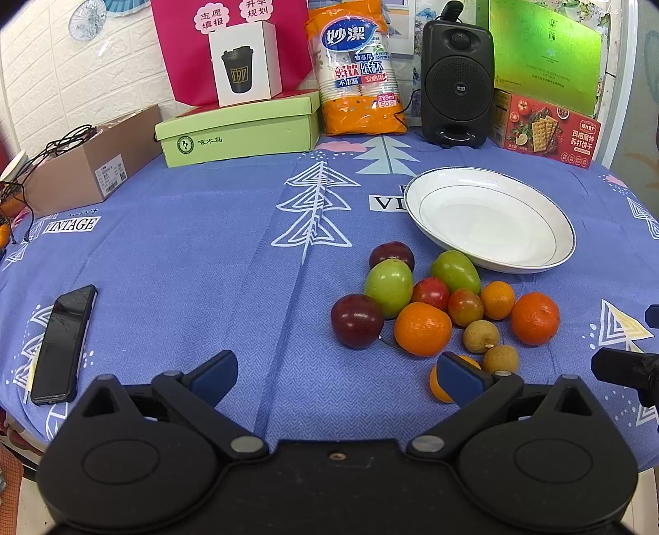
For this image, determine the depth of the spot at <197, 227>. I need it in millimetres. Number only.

323

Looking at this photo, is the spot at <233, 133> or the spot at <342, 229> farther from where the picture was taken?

spot at <233, 133>

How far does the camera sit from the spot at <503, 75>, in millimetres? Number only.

400

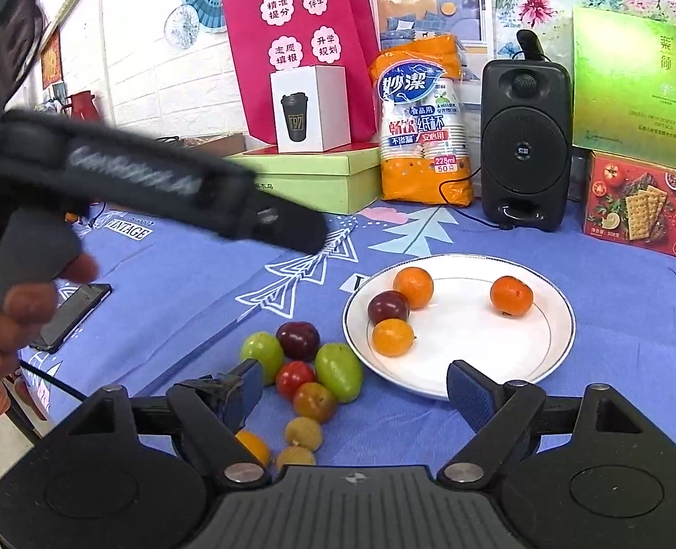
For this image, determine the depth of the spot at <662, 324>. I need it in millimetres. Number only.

263

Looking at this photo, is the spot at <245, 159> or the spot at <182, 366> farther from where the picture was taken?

spot at <245, 159>

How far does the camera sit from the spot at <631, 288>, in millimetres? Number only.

316

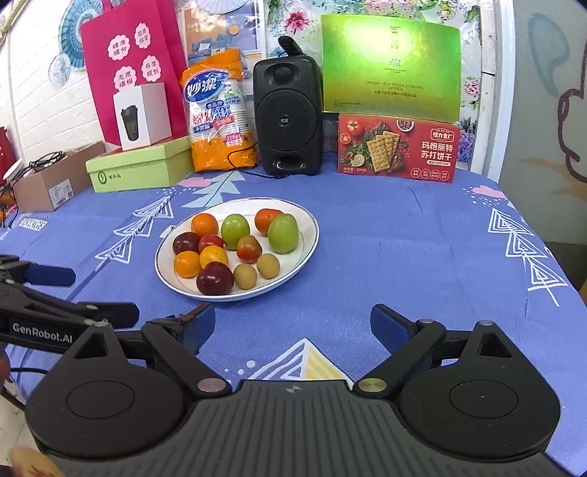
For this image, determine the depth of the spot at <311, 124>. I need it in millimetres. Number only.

448

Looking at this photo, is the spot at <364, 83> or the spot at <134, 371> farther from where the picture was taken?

spot at <364, 83>

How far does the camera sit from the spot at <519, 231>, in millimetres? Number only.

314

